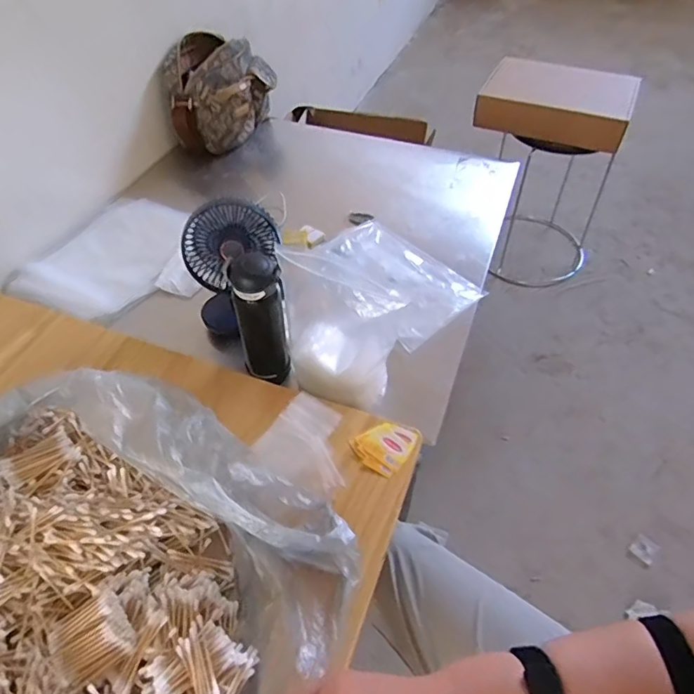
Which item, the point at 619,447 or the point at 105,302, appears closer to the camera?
the point at 105,302

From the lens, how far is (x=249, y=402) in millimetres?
734

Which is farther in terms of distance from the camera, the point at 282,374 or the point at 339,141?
the point at 339,141

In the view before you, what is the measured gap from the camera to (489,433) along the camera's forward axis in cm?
126.1

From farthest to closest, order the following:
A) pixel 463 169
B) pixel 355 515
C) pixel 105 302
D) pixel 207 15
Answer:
pixel 207 15, pixel 463 169, pixel 105 302, pixel 355 515

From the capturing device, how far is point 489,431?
1.26 meters

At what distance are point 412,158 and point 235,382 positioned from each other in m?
0.79

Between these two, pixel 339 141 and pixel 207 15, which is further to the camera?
pixel 207 15

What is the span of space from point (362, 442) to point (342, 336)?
0.15 metres

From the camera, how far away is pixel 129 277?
0.93 metres

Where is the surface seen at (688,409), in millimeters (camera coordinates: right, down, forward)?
(871, 161, 1322)

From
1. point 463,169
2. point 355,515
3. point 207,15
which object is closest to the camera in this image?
point 355,515

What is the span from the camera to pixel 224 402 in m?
0.74

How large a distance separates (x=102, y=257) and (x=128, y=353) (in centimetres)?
30.6

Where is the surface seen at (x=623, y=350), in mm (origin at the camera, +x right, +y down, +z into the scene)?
(787, 11, 1473)

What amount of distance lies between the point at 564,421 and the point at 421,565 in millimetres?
831

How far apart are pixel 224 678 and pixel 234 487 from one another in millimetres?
183

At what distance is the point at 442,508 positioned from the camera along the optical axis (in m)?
1.12

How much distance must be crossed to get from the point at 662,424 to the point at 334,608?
1.12 meters

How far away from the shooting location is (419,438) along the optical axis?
2.246 feet

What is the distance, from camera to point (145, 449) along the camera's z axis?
52.0 centimetres

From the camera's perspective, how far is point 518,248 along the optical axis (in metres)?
1.77

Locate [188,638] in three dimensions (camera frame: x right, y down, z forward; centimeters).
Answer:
(-14.9, 27.5, 48.7)
